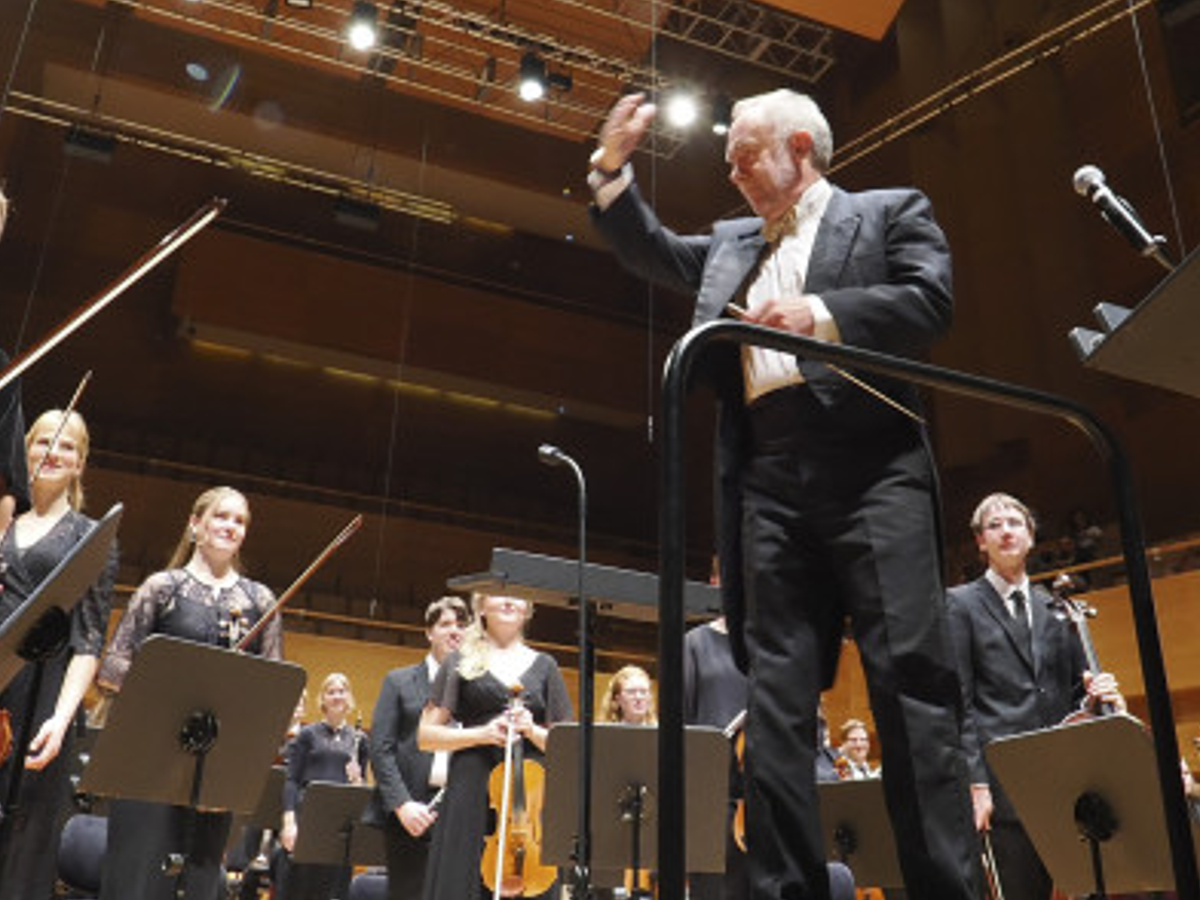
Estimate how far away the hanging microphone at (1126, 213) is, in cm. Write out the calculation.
Edge pixels: (1076, 169), (1173, 266)
Physical size across the line of sight ≈ 20.7 cm
Size in the image = sqrt((1173 - 1076)^2 + (266 - 169)^2) = 137 px
Focal length ≈ 1370 px
Depth = focal length * physical size / size in the image = 1370 * 20.7 / 137 = 207.0 cm
